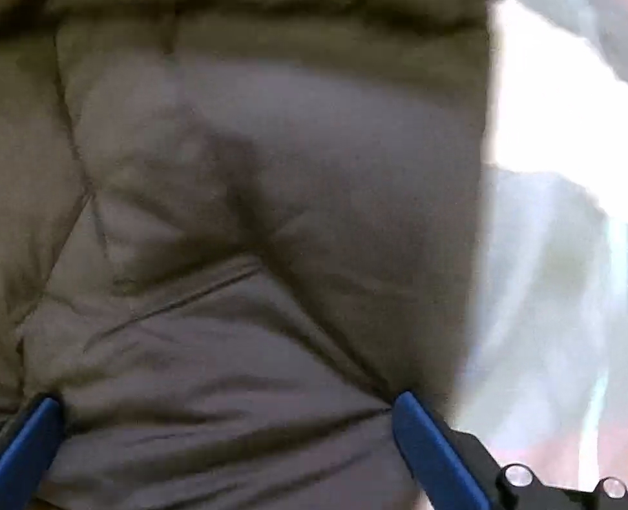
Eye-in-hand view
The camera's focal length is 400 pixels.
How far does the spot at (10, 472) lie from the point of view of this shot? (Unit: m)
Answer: approx. 0.061 m
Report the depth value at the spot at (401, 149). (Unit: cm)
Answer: approx. 11.5 cm
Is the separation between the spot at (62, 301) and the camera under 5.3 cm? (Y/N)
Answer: N
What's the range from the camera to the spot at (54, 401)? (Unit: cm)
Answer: approx. 9.0 cm
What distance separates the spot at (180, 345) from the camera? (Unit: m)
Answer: approx. 0.100 m
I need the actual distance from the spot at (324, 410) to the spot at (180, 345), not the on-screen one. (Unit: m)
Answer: approx. 0.043 m
